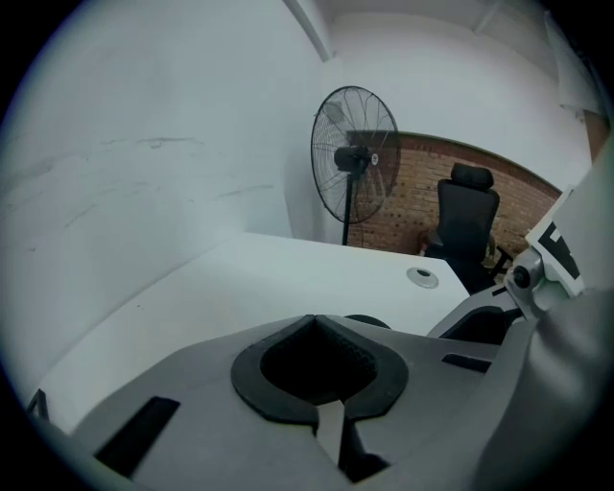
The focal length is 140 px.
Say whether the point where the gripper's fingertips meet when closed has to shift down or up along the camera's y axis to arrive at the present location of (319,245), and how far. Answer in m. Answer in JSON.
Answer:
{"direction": "up", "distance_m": 0.053}

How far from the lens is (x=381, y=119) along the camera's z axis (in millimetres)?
677

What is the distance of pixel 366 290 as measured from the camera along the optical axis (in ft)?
0.753

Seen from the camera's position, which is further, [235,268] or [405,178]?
[405,178]

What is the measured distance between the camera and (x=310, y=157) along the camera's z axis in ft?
2.841

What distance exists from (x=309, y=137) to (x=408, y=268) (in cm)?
94.6

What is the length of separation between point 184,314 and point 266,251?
0.722 feet

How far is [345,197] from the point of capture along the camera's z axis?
909 mm

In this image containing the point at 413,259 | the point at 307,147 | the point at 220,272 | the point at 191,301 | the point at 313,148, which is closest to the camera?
the point at 191,301

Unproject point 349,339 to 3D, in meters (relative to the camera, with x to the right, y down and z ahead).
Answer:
(0.022, 0.052, 0.070)

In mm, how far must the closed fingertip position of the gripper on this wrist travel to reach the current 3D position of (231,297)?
176

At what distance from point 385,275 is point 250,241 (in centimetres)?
35.9

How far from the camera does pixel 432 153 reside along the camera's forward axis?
104.0 cm

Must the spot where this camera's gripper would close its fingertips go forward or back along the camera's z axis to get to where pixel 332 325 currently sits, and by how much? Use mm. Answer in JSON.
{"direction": "back", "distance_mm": 21}

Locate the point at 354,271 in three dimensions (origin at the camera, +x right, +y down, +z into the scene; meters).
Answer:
(0.087, 0.053, 0.275)

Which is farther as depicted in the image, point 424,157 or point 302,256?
point 424,157

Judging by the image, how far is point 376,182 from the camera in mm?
874

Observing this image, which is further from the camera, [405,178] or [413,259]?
[405,178]

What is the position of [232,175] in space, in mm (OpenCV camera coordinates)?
(-233, -212, 383)

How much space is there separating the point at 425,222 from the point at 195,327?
1882 millimetres

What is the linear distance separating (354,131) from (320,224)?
2.544 feet

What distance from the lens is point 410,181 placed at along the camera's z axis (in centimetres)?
125.2

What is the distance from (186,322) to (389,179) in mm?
1223

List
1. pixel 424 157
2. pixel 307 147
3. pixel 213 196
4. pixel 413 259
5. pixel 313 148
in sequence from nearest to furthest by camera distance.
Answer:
pixel 413 259, pixel 213 196, pixel 313 148, pixel 307 147, pixel 424 157

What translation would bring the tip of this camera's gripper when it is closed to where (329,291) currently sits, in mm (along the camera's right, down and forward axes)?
(25, 23, 123)

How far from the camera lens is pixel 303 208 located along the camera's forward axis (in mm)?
901

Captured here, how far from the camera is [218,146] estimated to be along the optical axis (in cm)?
31.2
